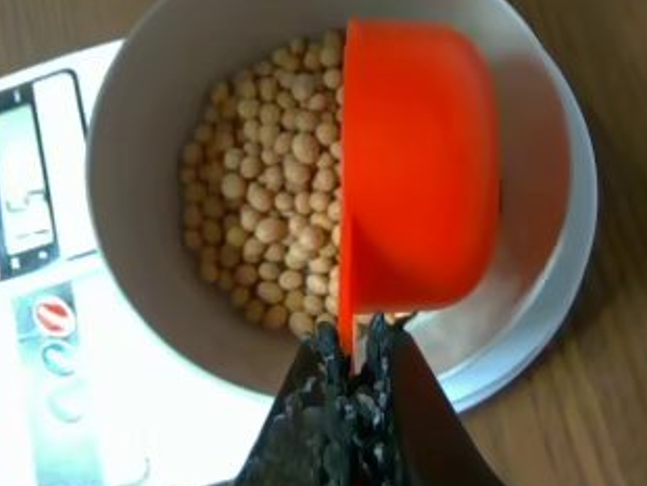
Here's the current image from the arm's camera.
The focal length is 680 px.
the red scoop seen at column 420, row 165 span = 5.8 cm
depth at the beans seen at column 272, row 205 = 19.6 cm
